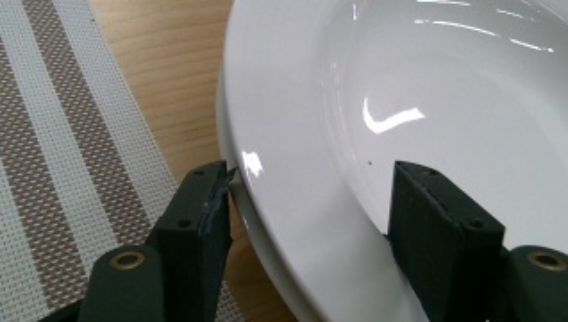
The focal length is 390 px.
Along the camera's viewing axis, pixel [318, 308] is 8 centimeters out.
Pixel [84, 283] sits 11 centimeters from the camera.
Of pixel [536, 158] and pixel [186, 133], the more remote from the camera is pixel [536, 158].
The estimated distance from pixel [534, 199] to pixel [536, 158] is 2 centimeters.
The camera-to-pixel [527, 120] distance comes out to 19 centimeters.
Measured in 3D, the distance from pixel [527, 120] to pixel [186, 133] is 16 centimeters.
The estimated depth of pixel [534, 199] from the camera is 17 centimeters.
